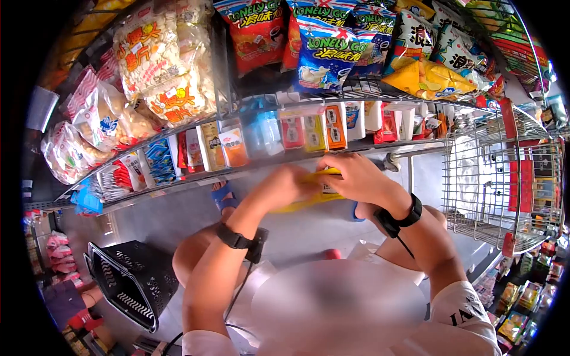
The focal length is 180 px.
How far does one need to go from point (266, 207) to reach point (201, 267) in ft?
0.51

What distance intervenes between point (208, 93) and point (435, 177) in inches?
45.65

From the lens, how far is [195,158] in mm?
572

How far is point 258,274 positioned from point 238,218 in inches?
8.93

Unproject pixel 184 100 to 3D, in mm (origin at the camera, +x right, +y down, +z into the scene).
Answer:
(-201, -146, 249)

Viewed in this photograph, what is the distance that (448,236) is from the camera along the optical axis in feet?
0.87

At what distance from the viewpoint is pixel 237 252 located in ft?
0.91

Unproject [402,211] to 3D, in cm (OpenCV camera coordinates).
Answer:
(18.1, 4.8, 28.4)

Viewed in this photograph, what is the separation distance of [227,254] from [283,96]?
1.572 ft

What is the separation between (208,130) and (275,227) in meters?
0.49

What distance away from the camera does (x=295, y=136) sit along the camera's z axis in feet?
1.97

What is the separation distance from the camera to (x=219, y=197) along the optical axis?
771 mm

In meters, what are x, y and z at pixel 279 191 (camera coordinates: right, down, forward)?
(-0.034, 0.014, 0.308)

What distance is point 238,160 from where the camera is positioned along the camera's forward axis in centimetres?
60.0

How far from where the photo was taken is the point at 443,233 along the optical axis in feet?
0.89

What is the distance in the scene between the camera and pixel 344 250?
81.1cm

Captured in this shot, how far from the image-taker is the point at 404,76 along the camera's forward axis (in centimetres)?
35.4

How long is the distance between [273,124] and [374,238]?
27.28 inches
